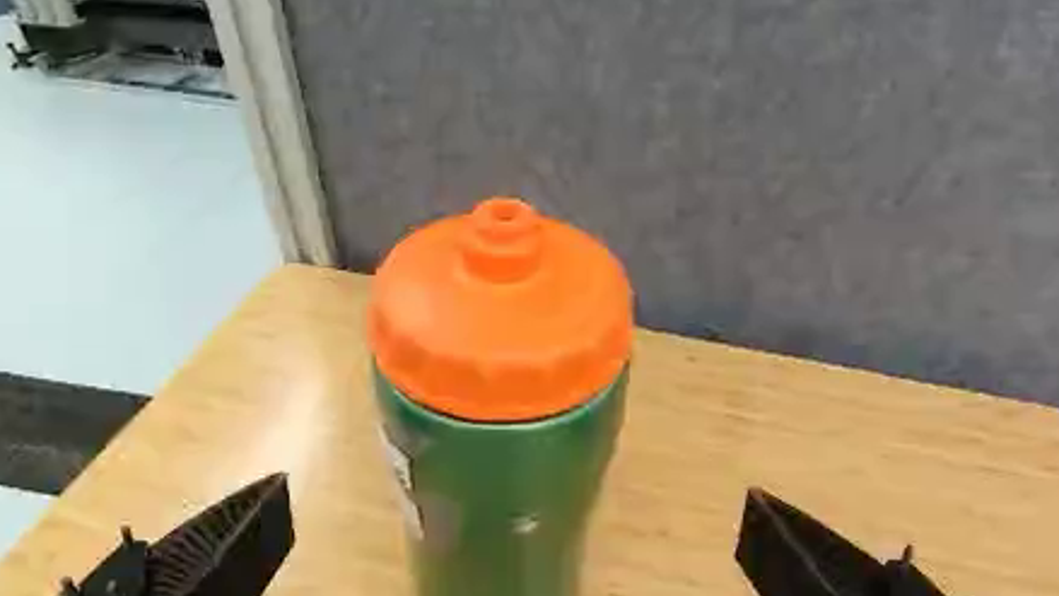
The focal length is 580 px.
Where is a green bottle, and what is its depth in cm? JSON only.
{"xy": [500, 307], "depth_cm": 13.1}
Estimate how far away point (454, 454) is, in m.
0.143
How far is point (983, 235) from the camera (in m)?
0.353
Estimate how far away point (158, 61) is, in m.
2.735
